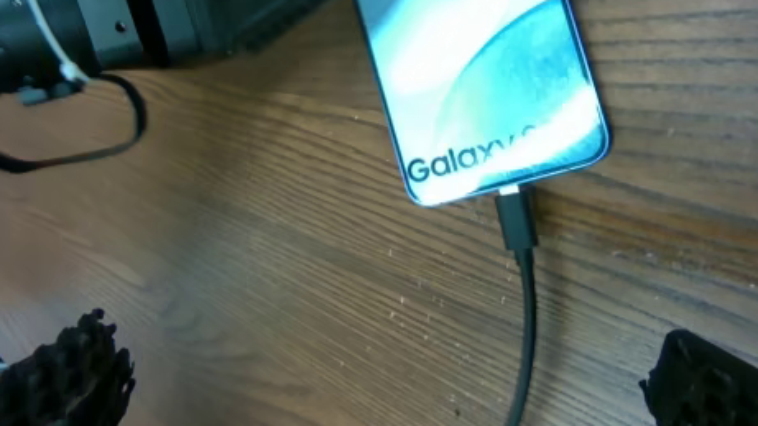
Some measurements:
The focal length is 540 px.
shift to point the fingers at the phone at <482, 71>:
Right 30 mm, up 19 mm
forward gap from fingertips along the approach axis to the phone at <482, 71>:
122 mm
